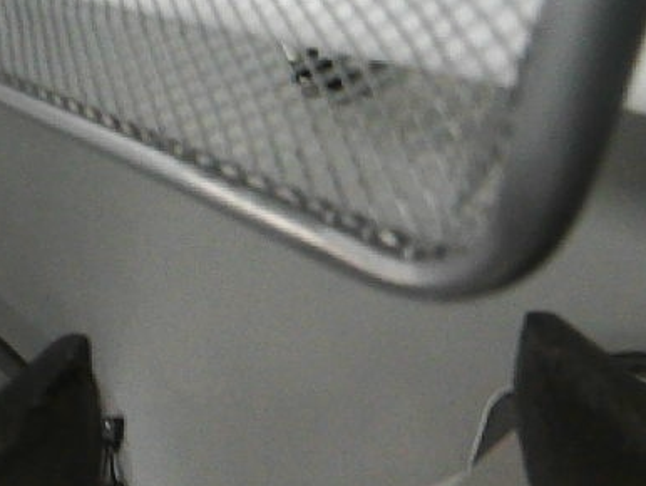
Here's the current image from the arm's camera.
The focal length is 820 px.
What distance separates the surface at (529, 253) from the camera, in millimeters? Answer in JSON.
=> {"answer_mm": 77}
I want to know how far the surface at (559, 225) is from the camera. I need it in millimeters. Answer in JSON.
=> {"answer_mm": 76}
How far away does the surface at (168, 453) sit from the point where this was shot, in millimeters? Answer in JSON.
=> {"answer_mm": 1570}
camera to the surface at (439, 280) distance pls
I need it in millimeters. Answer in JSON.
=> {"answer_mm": 85}
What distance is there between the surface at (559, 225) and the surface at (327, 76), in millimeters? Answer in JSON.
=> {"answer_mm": 162}
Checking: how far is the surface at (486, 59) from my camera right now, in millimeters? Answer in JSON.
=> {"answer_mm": 198}
